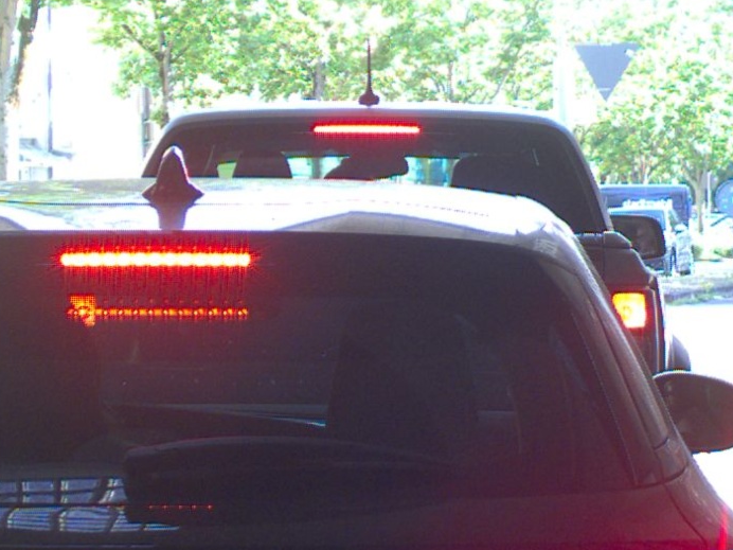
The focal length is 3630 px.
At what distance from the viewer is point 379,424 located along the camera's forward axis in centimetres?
445

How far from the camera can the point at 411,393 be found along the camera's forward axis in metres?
4.68

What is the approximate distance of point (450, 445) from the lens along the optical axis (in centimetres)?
450

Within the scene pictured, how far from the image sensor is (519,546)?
441cm

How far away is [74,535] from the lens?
4.36 m

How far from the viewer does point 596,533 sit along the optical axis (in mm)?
4487

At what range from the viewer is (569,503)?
458 cm

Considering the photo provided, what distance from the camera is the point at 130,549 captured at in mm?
4417
